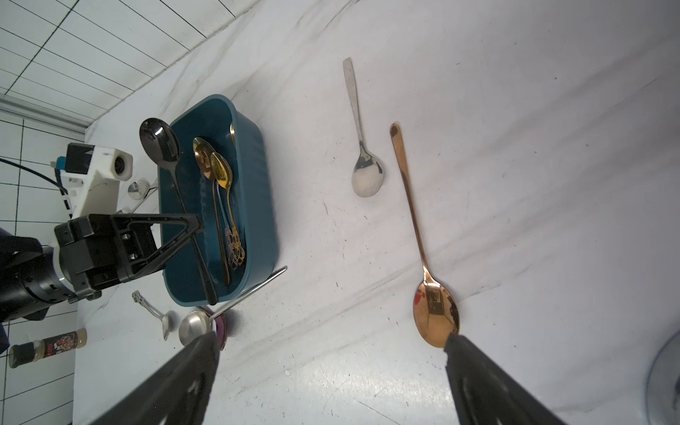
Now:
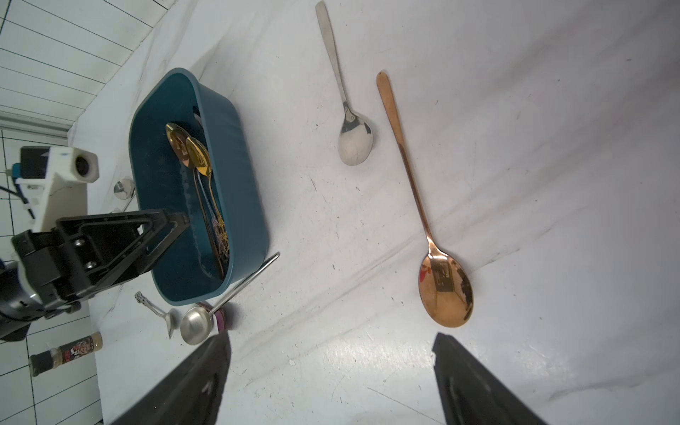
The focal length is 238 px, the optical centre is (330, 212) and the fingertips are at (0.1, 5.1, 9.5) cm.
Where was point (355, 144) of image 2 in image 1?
[367, 180]
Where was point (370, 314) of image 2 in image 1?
[367, 331]
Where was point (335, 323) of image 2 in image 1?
[333, 337]
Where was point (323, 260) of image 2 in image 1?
[328, 277]
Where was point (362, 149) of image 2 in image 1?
[373, 184]
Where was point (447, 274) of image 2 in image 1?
[439, 300]
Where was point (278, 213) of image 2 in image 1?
[290, 231]
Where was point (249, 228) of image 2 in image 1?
[263, 240]
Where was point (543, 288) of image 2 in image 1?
[518, 320]
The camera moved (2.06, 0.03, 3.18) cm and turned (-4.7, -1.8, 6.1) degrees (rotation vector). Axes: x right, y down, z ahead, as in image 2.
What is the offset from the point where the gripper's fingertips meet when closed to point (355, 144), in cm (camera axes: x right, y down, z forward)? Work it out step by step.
Same point in image 1: (367, 180)
Lens distortion: small
Without the rotation = (367, 180) rotated by (4.7, 1.8, -6.1) degrees = (371, 155)
Shift in x = 371 - 355 = 16 px
Pixels from centre = 371 - 330 = 41 px
Depth = (focal length * move right - pixels from centre * move ahead) / shift = (238 * 2.06 - 41 * 3.18) / 16 = (490.28 - 130.38) / 16 = 359.9 / 16 = 22.5 cm
Right of the camera: about 2.3 cm
Down from the camera: about -6.0 cm
Offset = (right, down, depth) - fingertips = (2.3, -6.0, 22.5) - (0.1, 5.1, 9.5) = (2.2, -11.1, 13.0) cm
Would the fingertips close on that exact spot? no
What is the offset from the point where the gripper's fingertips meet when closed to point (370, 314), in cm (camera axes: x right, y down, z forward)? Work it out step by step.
Same point in image 1: (367, 331)
Lens distortion: small
Without the rotation = (367, 331) rotated by (4.7, 1.8, -6.1) degrees = (384, 303)
Shift in x = 384 - 370 = 14 px
Pixels from centre = 384 - 330 = 54 px
Depth = (focal length * move right - pixels from centre * move ahead) / shift = (238 * 2.06 - 54 * 3.18) / 14 = (490.28 - 171.72) / 14 = 318.56 / 14 = 22.8 cm
Right of the camera: about 3.8 cm
Down from the camera: about 9.1 cm
Offset = (right, down, depth) - fingertips = (3.8, 9.1, 22.8) - (0.1, 5.1, 9.5) = (3.7, 4.0, 13.3) cm
Would the fingertips close on that exact spot? no
